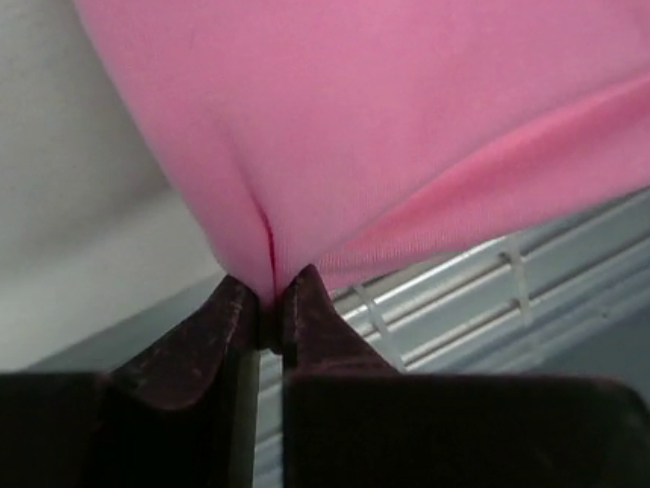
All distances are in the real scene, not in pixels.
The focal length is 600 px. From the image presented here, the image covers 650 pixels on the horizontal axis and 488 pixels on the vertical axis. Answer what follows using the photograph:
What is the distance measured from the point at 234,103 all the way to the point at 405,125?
5.3cm

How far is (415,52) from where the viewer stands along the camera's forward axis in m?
0.18

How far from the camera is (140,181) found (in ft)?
0.62

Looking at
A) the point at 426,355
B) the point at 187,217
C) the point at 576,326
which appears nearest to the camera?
the point at 187,217

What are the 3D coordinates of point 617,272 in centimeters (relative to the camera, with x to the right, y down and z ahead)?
(14.2, 1.3, 29.6)

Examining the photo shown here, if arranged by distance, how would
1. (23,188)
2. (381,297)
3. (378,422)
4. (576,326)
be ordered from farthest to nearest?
(576,326)
(381,297)
(23,188)
(378,422)

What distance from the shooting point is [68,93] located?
0.17 metres

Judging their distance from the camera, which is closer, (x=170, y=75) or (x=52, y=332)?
(x=170, y=75)

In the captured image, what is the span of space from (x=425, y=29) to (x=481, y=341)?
0.16 meters

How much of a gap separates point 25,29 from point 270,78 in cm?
6.9

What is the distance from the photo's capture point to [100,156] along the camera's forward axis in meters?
0.18

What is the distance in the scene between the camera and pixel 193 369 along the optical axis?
0.08m

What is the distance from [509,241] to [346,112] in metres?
0.12

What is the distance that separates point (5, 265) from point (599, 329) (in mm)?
277

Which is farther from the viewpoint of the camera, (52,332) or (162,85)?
(52,332)

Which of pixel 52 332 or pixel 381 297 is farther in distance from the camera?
pixel 381 297

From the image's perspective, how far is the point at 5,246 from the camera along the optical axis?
18.5 centimetres

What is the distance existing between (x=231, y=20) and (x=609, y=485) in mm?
158

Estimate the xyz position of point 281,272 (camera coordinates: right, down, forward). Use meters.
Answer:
(-0.011, 0.007, 0.146)

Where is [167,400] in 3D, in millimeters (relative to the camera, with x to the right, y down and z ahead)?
(-18, 18, 67)

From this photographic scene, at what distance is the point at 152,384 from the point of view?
0.07 m

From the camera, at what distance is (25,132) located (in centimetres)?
17.0

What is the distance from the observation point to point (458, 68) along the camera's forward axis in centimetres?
18.5
